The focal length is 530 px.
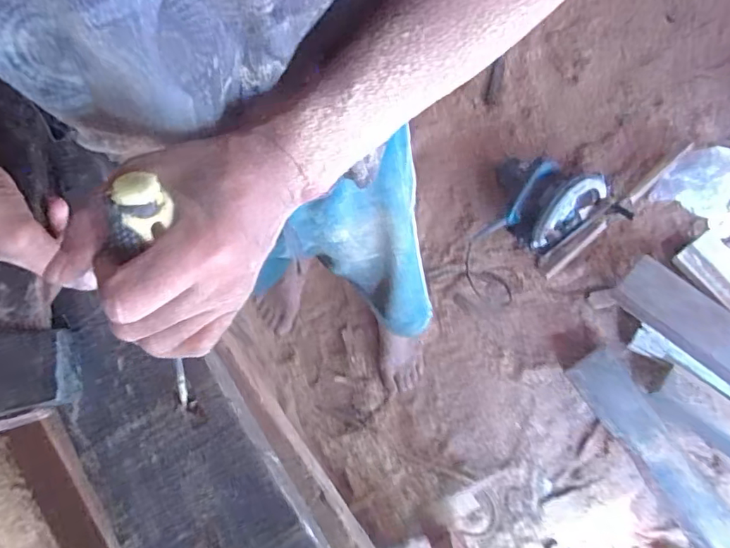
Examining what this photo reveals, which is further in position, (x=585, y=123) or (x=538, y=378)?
(x=585, y=123)

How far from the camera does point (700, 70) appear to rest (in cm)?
136.3

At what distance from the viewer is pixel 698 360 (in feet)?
3.306

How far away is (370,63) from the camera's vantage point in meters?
0.296

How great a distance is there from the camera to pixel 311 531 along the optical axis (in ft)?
1.136

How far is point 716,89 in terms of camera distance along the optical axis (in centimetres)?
132.4

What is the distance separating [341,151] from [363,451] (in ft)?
2.816

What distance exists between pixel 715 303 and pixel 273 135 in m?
1.076

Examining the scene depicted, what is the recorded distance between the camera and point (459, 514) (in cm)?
98.1

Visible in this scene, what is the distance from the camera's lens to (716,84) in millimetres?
1333

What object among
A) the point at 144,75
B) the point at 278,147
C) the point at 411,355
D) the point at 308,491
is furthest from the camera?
the point at 411,355

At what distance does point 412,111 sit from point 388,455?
0.869m

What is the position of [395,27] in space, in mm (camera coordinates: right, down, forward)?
(17, -137, 298)

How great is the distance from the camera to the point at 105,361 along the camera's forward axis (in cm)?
38.1

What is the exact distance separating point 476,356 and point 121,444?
0.894 metres

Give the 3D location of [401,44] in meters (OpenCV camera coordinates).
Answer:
(0.020, -0.127, 0.297)

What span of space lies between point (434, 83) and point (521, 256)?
949 mm

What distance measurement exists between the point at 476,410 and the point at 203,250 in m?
0.967

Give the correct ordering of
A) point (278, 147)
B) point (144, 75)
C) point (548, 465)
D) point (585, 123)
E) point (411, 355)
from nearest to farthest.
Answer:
point (144, 75)
point (278, 147)
point (548, 465)
point (411, 355)
point (585, 123)

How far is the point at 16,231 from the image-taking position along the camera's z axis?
1.124 feet

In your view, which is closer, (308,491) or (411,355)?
(308,491)

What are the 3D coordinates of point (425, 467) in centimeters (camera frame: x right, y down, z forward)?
(12.4, 39.5, 105.1)

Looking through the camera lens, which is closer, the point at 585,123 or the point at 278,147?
the point at 278,147
